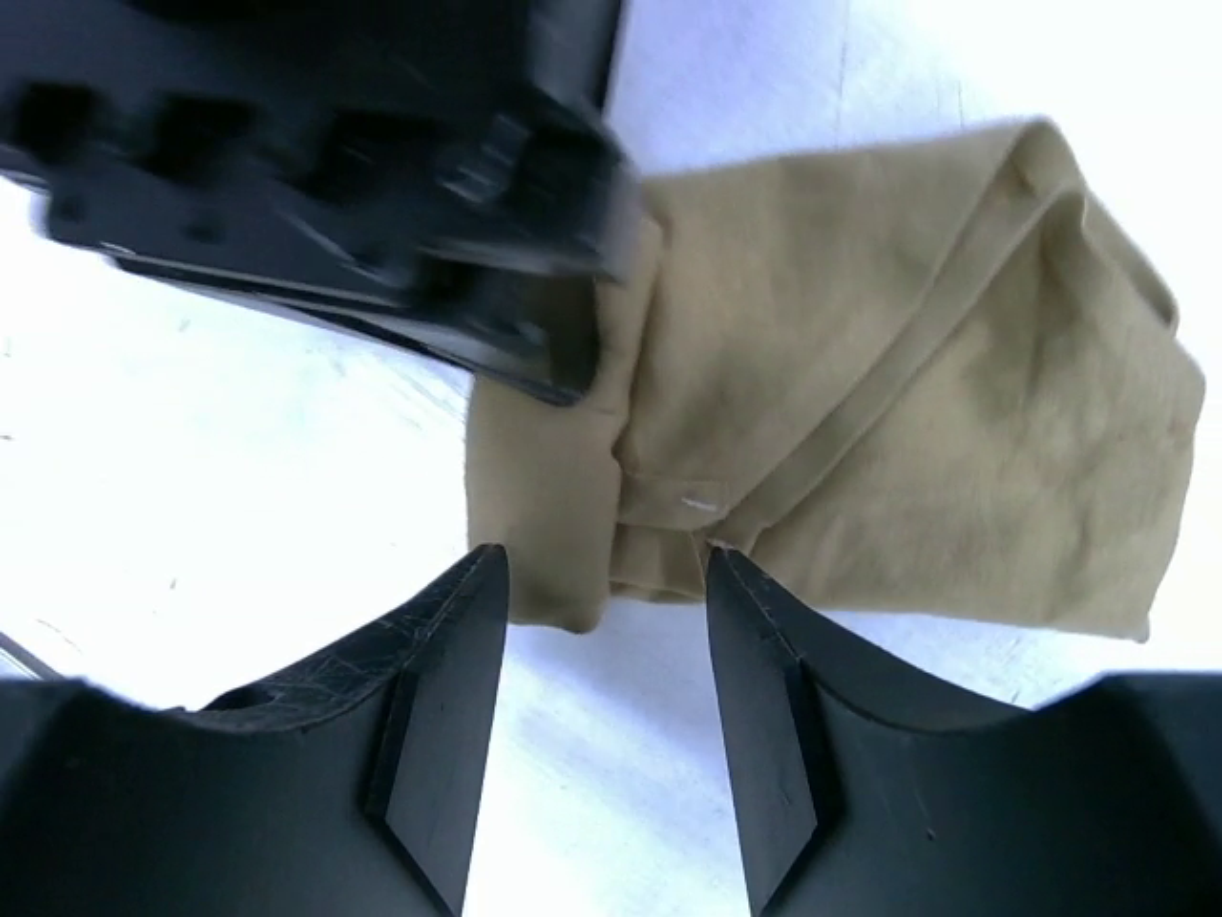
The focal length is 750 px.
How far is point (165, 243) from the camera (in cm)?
8.1
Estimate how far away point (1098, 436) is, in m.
0.17
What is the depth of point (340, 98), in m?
0.07
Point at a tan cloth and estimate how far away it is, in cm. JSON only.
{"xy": [898, 373], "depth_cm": 16.5}
